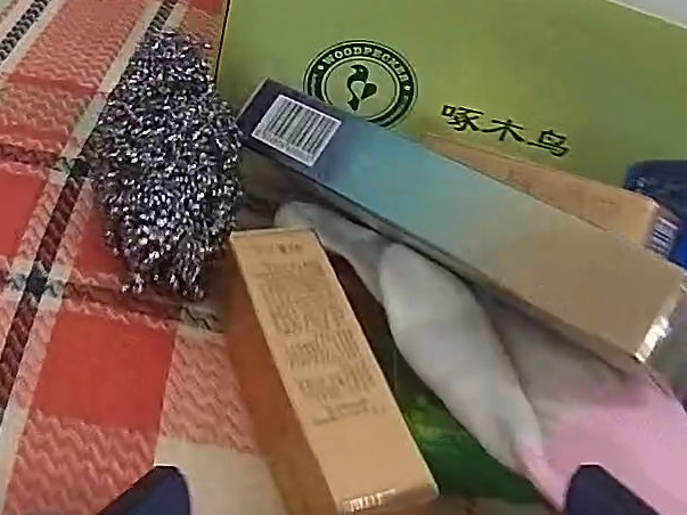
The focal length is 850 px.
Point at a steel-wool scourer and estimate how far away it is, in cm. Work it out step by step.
Pixel: (166, 176)
Edge pixels: (91, 162), (239, 162)
Apparent size = 239 − 91 = 148 px
Real size ≈ 4.1 cm
Distance from the camera = focal length × real size / apparent size = 850 × 4.1 / 148 = 23.5 cm
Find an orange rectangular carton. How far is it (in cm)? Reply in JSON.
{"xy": [326, 393], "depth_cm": 18.5}
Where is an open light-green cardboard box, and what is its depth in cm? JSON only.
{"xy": [572, 72], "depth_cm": 25.8}
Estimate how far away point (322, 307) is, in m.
0.203
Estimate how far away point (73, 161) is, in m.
0.254
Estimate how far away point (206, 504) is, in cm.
19.0
